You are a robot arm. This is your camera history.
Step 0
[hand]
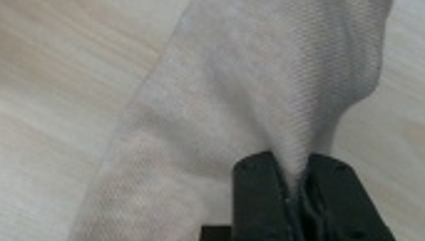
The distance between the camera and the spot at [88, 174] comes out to 216 millimetres.
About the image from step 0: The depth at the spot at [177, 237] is 134 millimetres.
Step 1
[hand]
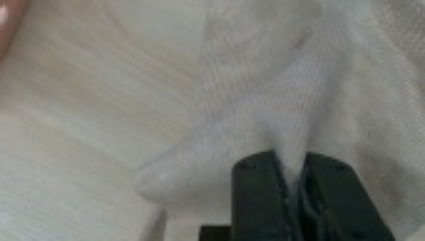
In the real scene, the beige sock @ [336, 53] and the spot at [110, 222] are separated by 170 millimetres, point to point.
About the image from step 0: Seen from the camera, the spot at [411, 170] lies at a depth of 215 millimetres.
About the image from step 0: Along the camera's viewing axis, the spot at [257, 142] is 114 millimetres out.
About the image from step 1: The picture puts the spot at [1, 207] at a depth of 246 millimetres.
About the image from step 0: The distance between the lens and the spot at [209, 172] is 128 millimetres.
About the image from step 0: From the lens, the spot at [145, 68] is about 215 millimetres away.
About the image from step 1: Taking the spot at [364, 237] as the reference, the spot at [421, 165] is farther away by 24 millimetres.
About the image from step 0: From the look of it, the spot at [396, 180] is 215 millimetres from the camera.
